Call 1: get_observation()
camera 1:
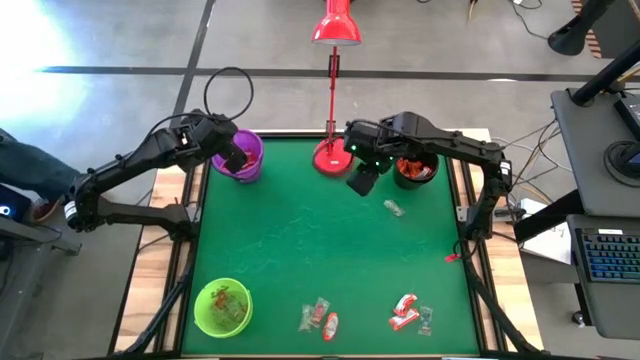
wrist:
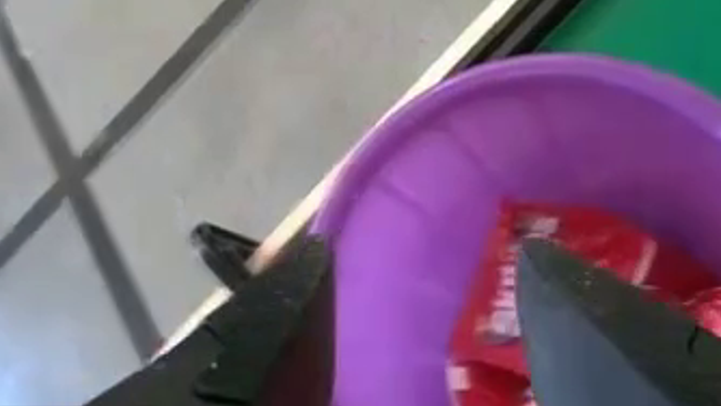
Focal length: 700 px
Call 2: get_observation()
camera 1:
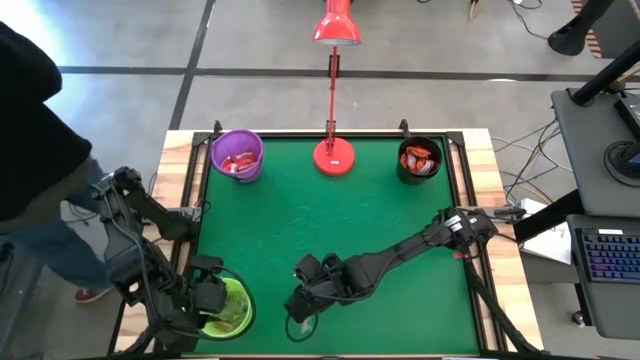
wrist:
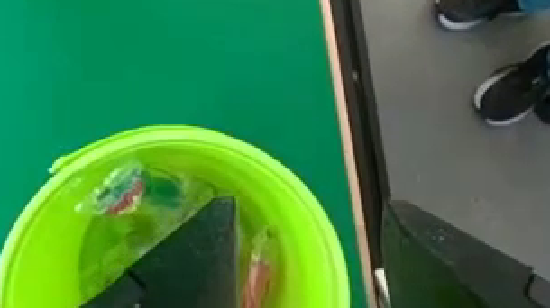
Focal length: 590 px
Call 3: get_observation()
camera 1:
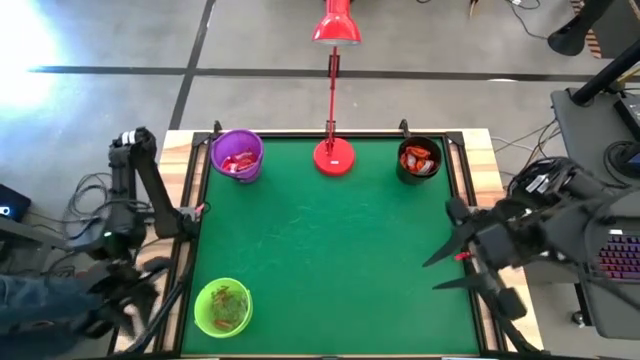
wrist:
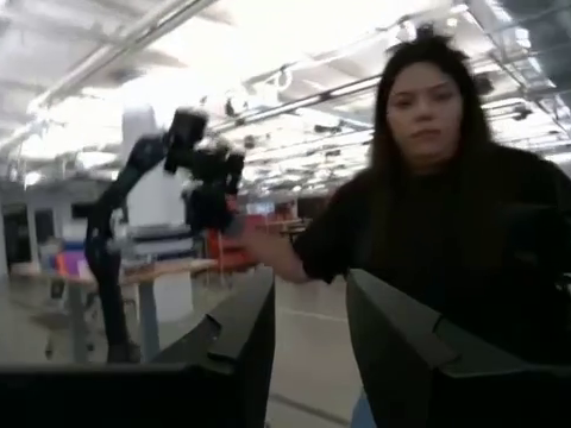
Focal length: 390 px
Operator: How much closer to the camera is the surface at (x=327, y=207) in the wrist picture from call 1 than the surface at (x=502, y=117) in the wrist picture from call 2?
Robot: 1.021 m
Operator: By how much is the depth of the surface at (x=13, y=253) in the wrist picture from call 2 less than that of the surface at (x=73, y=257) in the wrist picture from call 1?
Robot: 1.482 m
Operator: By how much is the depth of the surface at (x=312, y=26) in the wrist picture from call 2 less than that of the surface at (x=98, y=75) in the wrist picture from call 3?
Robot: 3.748 m
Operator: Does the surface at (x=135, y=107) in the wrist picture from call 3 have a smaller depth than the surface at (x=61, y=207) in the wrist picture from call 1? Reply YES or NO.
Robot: NO
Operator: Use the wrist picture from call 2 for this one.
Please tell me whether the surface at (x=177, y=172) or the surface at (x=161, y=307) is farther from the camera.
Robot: the surface at (x=177, y=172)
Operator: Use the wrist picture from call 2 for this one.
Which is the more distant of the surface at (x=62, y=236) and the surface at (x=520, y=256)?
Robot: the surface at (x=520, y=256)
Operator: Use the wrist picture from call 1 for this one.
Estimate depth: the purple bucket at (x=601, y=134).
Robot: approx. 0.250 m
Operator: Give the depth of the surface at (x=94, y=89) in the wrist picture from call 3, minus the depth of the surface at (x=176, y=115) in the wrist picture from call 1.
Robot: 2.656 m
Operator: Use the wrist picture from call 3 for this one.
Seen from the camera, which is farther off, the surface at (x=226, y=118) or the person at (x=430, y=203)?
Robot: the surface at (x=226, y=118)
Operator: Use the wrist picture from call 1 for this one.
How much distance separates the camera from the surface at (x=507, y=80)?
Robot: approx. 0.240 m
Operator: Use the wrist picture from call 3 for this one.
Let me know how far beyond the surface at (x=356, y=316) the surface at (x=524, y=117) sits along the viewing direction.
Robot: approx. 4.313 m
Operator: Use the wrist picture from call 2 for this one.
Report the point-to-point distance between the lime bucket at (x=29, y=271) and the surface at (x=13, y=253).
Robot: approx. 0.023 m
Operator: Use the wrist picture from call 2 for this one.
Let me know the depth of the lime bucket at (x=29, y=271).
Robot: approx. 0.250 m
